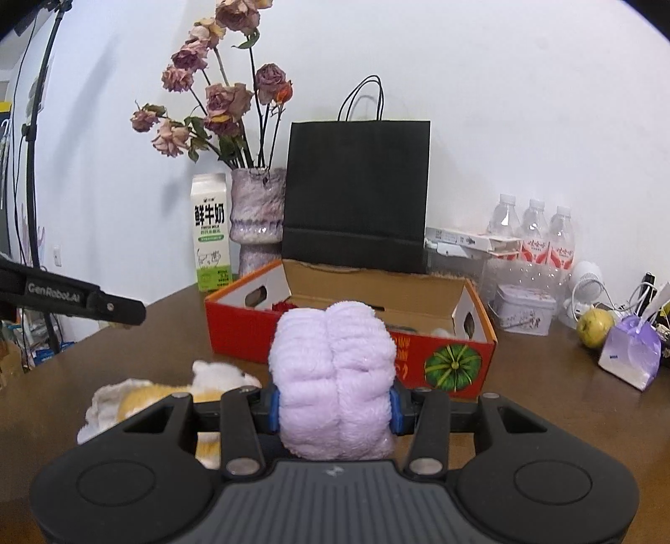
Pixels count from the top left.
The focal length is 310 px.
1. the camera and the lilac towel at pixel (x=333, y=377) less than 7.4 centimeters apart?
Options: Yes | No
No
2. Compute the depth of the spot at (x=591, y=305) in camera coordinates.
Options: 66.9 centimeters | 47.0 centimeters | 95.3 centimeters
47.0 centimeters
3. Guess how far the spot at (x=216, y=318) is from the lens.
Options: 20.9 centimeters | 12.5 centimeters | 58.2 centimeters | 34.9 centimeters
34.9 centimeters
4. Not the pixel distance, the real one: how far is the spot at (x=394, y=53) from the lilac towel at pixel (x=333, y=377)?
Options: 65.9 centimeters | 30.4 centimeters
65.9 centimeters
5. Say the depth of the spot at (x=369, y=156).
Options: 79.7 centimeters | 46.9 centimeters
46.9 centimeters
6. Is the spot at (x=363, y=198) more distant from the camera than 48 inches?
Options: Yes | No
No
